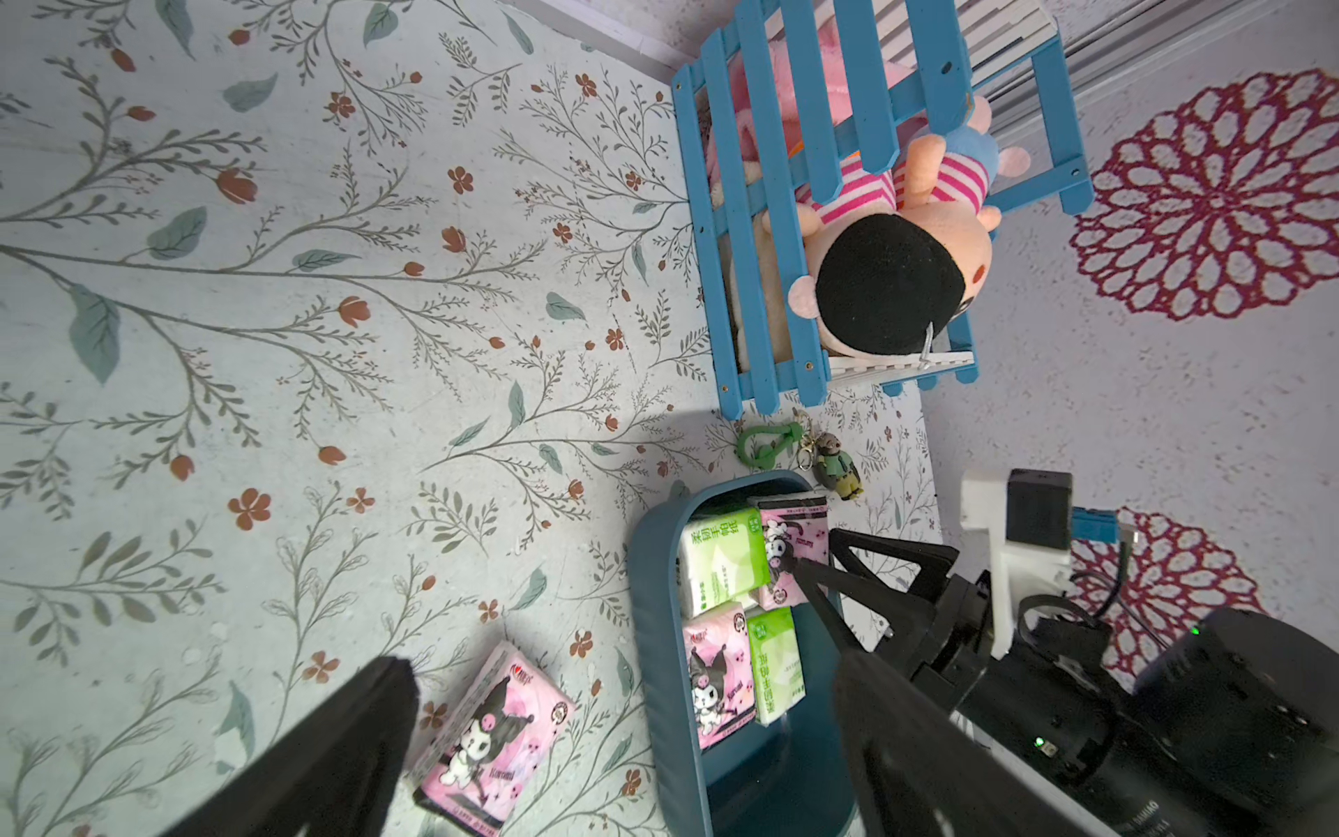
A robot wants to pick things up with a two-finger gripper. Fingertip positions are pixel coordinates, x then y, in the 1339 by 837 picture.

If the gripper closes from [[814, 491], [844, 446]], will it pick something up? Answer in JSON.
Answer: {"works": true}

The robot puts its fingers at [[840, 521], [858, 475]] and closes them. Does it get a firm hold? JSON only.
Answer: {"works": false, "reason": "slips"}

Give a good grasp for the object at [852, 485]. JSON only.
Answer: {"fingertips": [[815, 495], [844, 445]]}

